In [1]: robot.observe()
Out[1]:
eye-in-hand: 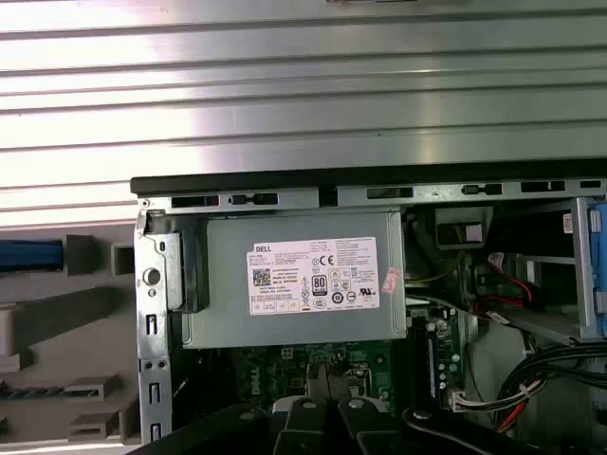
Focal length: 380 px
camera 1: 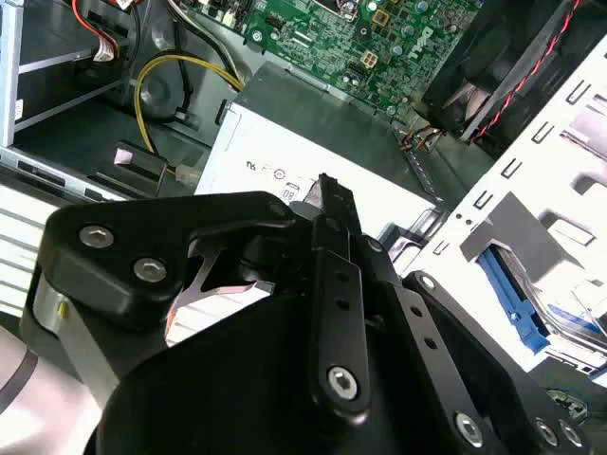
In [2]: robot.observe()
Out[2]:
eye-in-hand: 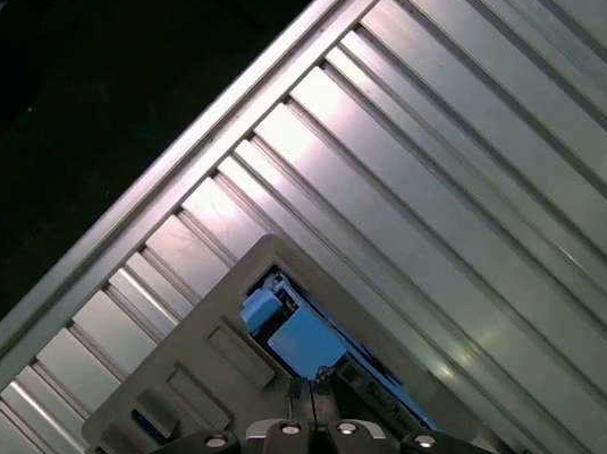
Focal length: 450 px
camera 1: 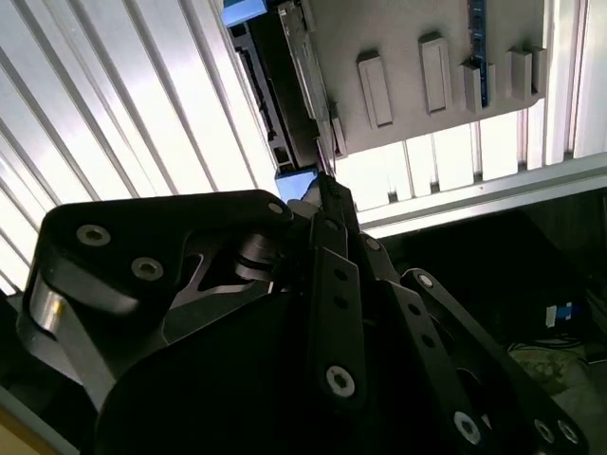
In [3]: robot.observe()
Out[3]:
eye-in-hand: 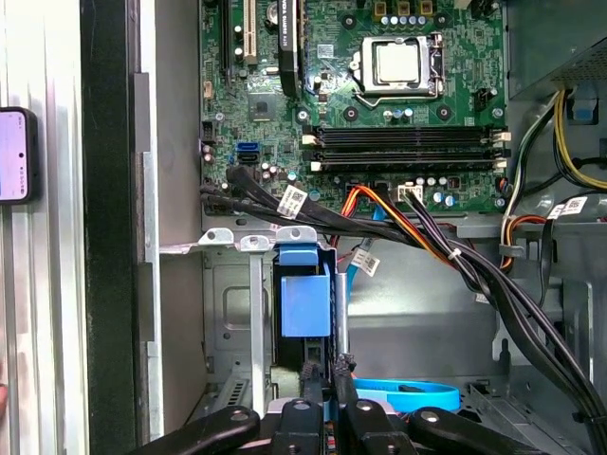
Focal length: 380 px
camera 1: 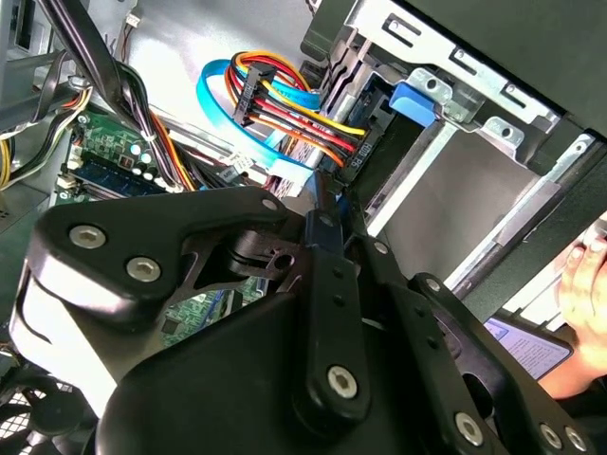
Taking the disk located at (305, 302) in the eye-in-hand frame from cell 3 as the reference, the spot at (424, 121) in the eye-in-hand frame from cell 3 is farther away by 138 millimeters.
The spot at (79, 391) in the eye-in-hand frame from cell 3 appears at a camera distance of 319 millimeters.
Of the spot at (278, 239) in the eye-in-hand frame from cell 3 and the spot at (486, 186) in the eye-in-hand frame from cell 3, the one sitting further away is the spot at (486, 186) in the eye-in-hand frame from cell 3.
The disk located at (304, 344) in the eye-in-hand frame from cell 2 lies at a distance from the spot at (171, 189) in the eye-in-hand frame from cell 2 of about 200 millimeters.
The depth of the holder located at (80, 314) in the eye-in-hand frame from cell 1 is 320 millimeters.
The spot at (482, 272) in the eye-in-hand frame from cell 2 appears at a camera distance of 349 millimeters.
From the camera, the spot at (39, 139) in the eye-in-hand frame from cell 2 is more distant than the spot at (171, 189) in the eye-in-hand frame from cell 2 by 780 millimeters.
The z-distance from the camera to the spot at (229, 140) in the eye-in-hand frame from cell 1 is 384 millimeters.
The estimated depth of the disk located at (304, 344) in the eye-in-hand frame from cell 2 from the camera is 183 millimeters.
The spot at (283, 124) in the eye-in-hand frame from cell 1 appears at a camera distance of 385 millimeters.
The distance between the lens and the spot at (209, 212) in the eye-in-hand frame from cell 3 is 302 millimeters.
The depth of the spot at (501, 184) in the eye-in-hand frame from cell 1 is 218 millimeters.
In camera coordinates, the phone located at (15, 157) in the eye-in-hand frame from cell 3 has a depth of 303 millimeters.
